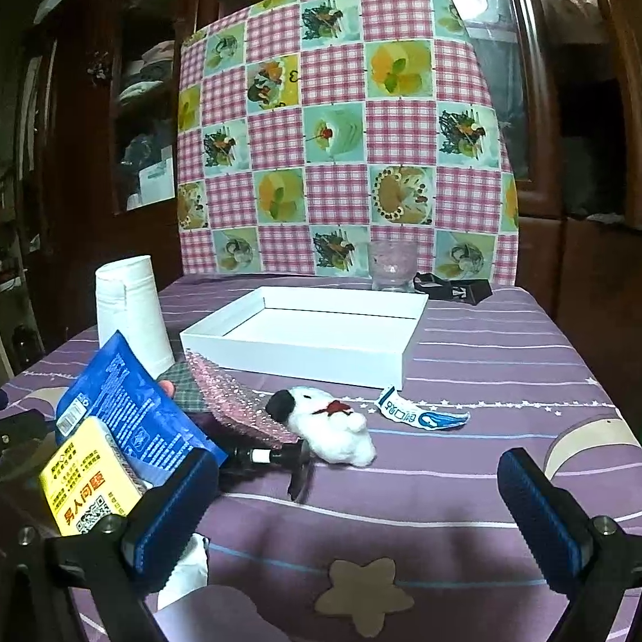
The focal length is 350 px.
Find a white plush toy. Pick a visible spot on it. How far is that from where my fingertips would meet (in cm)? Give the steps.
Where the fingertips would meet: at (359, 449), depth ≈ 12.9 cm
White plush toy: at (337, 434), depth ≈ 21.5 cm
Forward = object depth - fingertip depth = 21.5 - 12.9 = 8.6 cm
Right of the fingertips ≈ -1.3 cm
Down from the fingertips ≈ 1.4 cm
Total distance = √(forward² + right² + down²) = √(8.6² + (-1.3)² + 1.4²) = 8.8 cm
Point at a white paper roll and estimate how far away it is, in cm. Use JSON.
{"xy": [127, 302], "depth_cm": 31.4}
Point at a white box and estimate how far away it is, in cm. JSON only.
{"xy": [327, 335], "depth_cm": 44.9}
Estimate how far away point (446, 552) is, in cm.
16.7
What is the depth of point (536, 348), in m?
0.388
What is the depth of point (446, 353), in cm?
38.8
